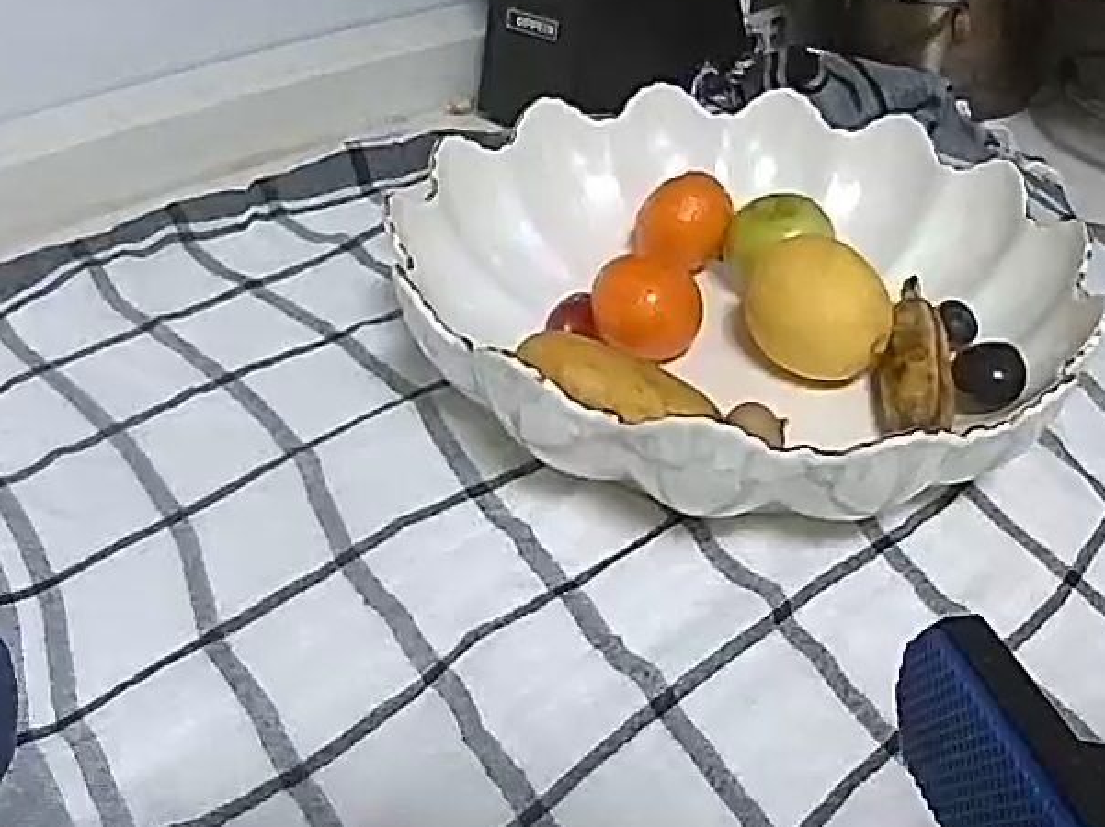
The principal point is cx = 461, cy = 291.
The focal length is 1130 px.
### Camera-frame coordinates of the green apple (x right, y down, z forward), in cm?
(13.4, -3.9, 47.2)

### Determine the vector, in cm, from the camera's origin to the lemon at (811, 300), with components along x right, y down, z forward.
(13.4, -0.4, 41.4)

